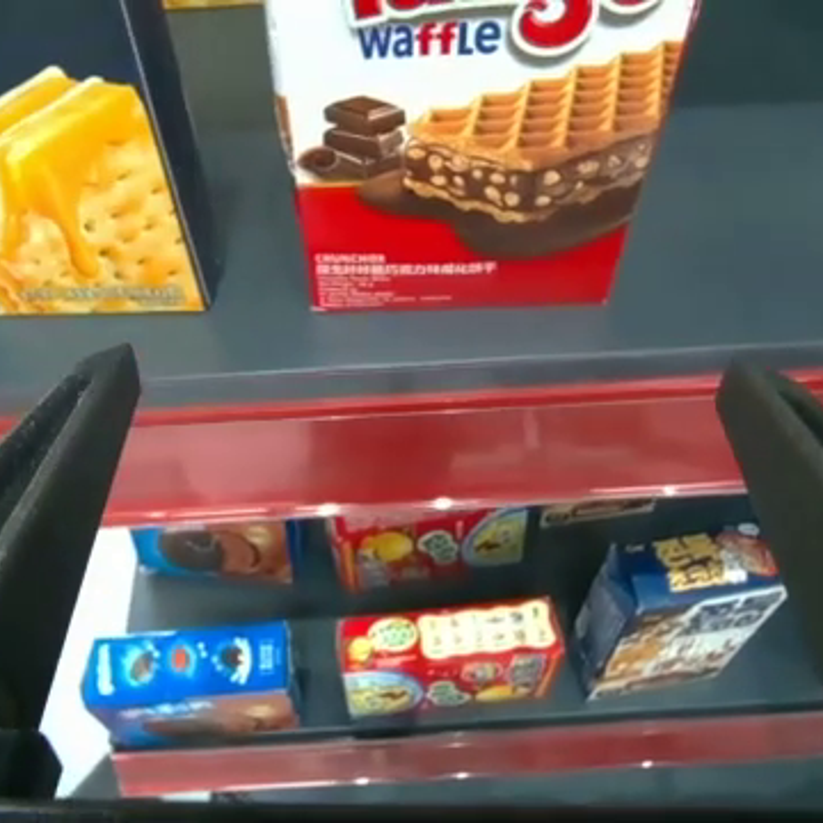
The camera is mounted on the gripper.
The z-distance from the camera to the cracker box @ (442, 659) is 495 millimetres.
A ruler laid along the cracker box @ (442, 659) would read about 146 millimetres.
